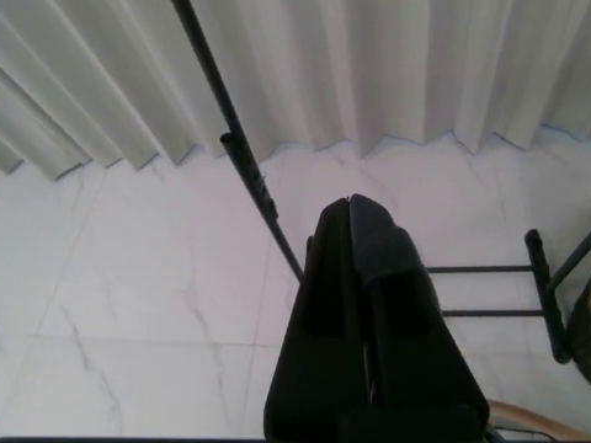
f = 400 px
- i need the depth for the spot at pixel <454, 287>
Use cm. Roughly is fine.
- 120 cm
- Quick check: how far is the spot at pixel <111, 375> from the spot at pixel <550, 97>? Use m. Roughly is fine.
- 1.66 m
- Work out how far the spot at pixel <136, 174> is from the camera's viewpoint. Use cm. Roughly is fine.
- 171 cm
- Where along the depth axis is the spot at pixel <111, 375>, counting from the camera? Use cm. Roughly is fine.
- 128 cm
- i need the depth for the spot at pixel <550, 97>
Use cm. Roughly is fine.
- 122 cm
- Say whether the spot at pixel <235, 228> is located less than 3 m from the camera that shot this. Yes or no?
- yes
